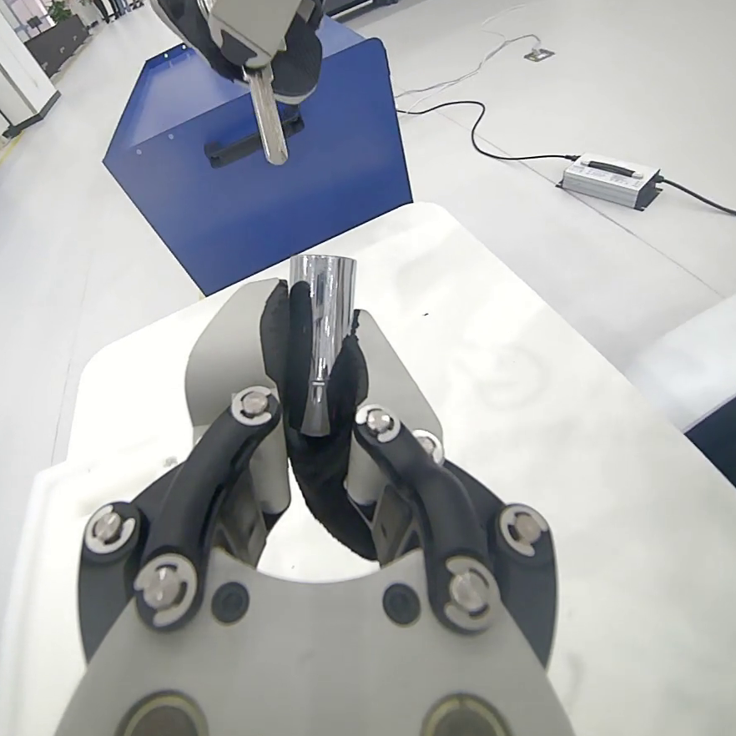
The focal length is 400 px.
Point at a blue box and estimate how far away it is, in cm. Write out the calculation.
Location: (231, 221)
Opposite edges: (131, 199), (389, 79)
Apparent span = √((389 - 131)² + (199 - 79)²) = 285 px
True span ≈ 40.1 cm
Distance = focal length · true span / apparent span = 400 · 40.1 / 285 = 56.3 cm
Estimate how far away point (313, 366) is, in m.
0.108
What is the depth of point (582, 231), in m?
1.266
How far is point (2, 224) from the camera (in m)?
3.104
